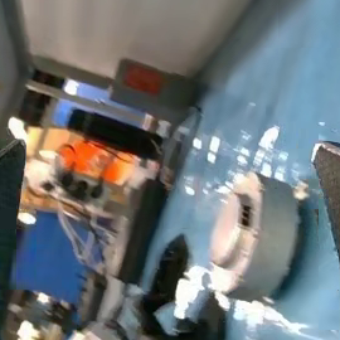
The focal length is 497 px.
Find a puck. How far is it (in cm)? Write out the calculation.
Pixel: (259, 229)
Edge pixels: (236, 298), (272, 180)
Size in the image = sqrt((272 - 236)**2 + (298 - 180)**2) = 123 px
Real size ~ 8.7 cm
Distance = focal length * real size / size in the image = 497 * 8.7 / 123 = 35.2 cm
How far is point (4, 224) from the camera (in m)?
0.088
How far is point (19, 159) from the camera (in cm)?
10.3
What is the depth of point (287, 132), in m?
0.428
